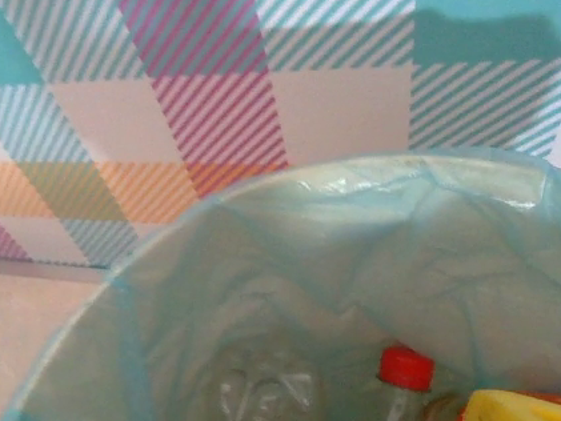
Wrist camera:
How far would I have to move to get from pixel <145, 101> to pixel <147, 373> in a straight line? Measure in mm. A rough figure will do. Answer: 226
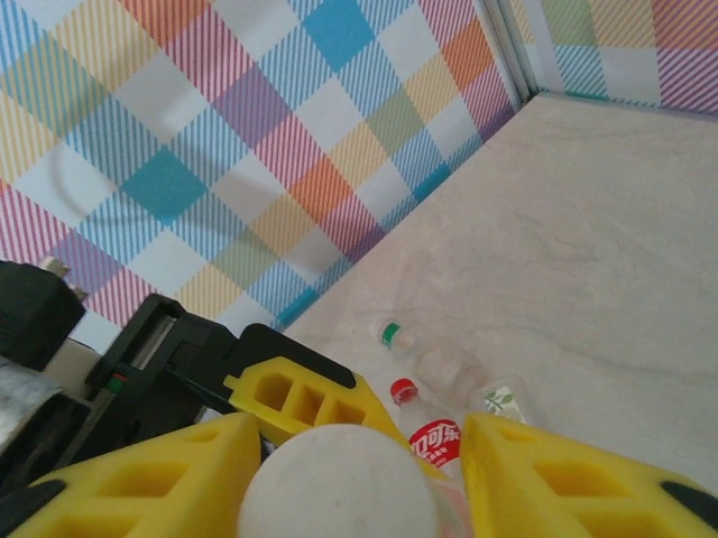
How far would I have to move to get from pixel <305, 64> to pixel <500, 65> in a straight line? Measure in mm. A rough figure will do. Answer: 378
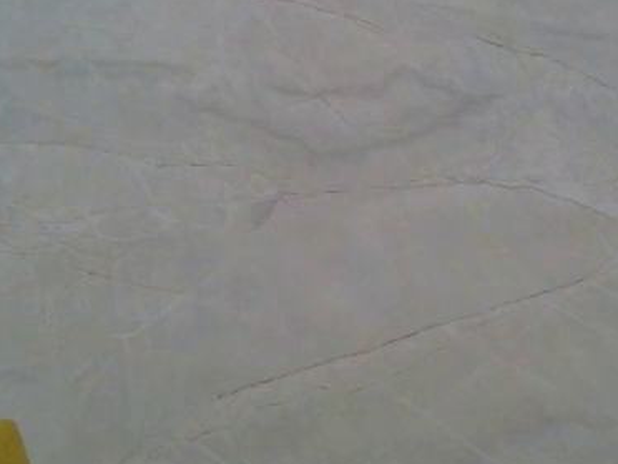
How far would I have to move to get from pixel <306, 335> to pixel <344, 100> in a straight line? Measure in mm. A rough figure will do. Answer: 81
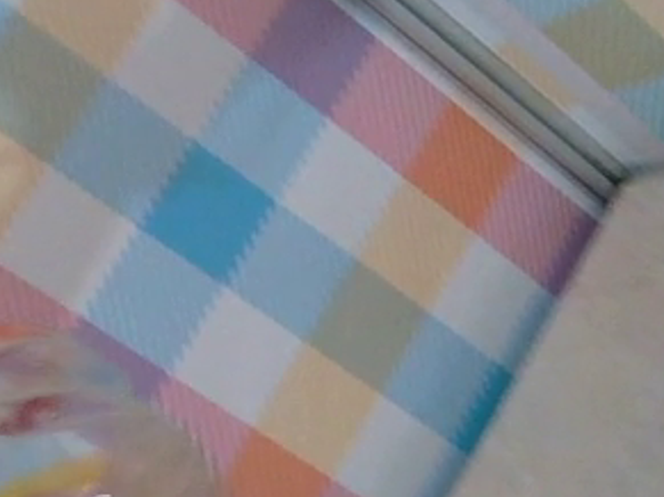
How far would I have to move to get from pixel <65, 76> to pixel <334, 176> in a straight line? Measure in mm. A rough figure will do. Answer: 244
